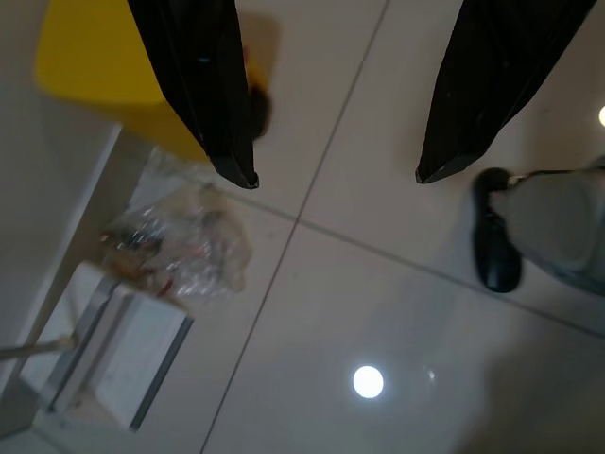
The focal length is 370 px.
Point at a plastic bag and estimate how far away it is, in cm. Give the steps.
Pixel: (183, 246)
Opposite edges: (127, 277), (240, 225)
Size in the image = sqrt((240 - 127)^2 + (277 - 225)^2) = 124 px
Physical size: about 21.7 cm
Distance from the camera = focal length * physical size / size in the image = 370 * 21.7 / 124 = 64.8 cm
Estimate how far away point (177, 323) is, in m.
0.639
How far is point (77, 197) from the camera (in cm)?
64.4
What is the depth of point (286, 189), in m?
0.693
